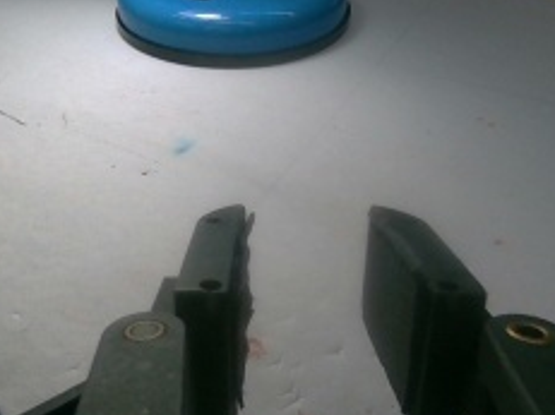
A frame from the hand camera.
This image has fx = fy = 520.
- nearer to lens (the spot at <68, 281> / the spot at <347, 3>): The spot at <68, 281>.
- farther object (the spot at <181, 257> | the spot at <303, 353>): The spot at <181, 257>.
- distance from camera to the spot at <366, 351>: 150 mm.
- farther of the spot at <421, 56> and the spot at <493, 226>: The spot at <421, 56>.
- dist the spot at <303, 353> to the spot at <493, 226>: 90 mm.
